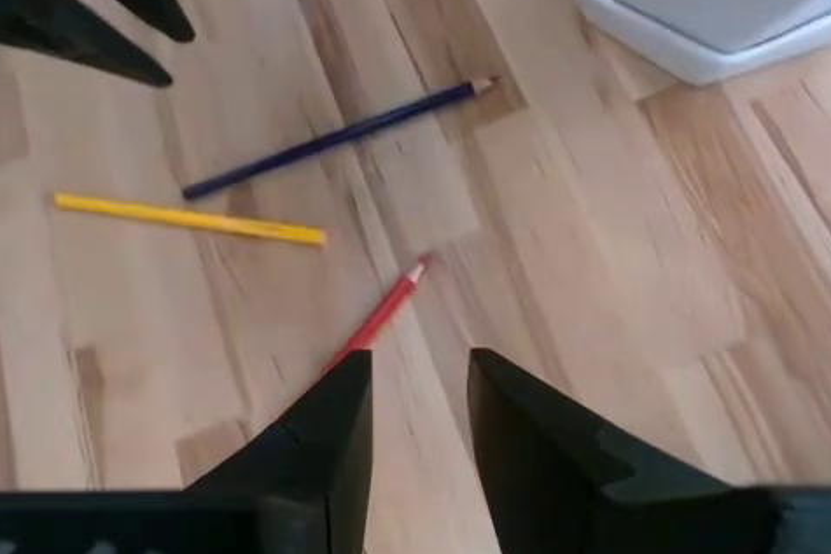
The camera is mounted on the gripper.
<question>If the red pencil located at (403, 290) is towed to the left on screen, is it being pulled toward the yellow pencil located at (72, 203)?</question>
<answer>Yes</answer>
<question>Seen from the camera, does reaching the yellow pencil located at (72, 203) from its left put the hand between the red pencil located at (403, 290) and the yellow pencil located at (72, 203)?</question>
<answer>No</answer>
